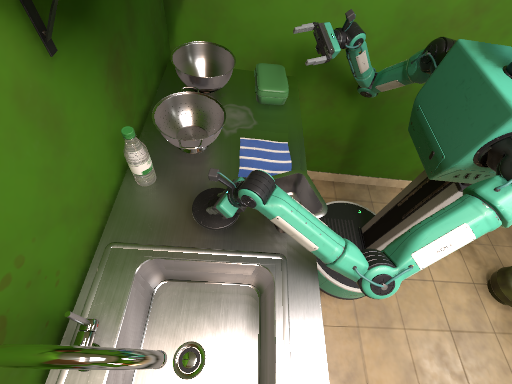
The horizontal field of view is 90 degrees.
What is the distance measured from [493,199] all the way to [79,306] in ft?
3.214

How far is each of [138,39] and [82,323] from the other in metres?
0.862

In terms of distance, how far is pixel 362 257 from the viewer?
2.023ft

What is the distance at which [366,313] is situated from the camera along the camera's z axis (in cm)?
157.8

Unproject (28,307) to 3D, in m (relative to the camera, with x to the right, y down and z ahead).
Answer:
(-0.431, 0.219, 0.487)

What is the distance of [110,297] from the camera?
640 mm

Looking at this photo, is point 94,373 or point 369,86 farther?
point 369,86

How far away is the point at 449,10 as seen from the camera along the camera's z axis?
108.7 centimetres

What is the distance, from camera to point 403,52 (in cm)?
123.7

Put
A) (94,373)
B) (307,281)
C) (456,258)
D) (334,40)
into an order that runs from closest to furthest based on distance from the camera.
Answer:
(94,373) → (307,281) → (334,40) → (456,258)

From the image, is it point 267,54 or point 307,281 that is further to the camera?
point 267,54

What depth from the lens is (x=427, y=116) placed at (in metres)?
0.808

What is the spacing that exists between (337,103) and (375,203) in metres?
0.952

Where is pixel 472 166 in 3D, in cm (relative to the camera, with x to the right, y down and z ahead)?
(58.1, -6.8, 68.9)

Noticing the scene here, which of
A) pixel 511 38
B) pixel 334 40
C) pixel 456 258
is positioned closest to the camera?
pixel 334 40

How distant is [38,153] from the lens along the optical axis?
0.477 m

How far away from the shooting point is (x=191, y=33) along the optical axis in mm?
1190

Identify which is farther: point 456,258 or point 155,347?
point 456,258

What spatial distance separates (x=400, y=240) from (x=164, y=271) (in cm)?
66.7

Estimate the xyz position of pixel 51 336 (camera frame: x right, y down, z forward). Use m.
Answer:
(-0.447, 0.316, 0.561)

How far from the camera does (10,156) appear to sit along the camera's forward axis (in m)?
0.419

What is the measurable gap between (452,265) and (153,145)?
2.105m

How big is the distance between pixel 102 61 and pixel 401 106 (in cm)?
150.5
